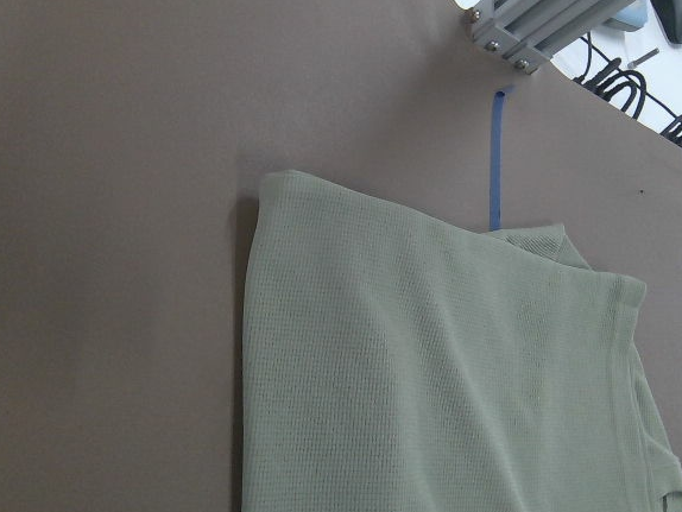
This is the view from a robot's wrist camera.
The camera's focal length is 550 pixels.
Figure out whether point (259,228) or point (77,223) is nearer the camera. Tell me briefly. point (77,223)
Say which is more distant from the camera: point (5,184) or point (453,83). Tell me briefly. Probably point (453,83).
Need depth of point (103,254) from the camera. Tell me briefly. 0.246 metres.
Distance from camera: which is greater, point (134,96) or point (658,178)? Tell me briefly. Farther: point (658,178)
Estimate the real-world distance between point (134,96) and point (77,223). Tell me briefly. Around 0.073 metres.
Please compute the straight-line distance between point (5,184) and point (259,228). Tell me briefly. Just about 0.115 metres.
